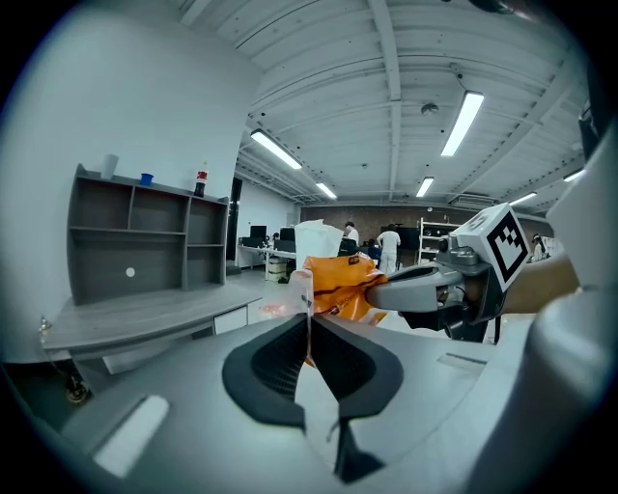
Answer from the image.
> what depth is point (329, 133) at
6.9 feet
> Checking: how far is point (366, 192) from point (238, 141)?
13.7 feet
> Need the farther of point (366, 192) and point (358, 179) from the camera.
point (366, 192)
> Compare the depth of point (307, 183) and point (238, 141). Which is farther?
point (307, 183)
> What distance is there between point (420, 180) and point (244, 207)?
16.0 feet
> What's the length of the vector from point (307, 183) to point (329, 133)?
7.4 feet
> How far into the scene is point (420, 180), counting from the camera?
10.1 feet
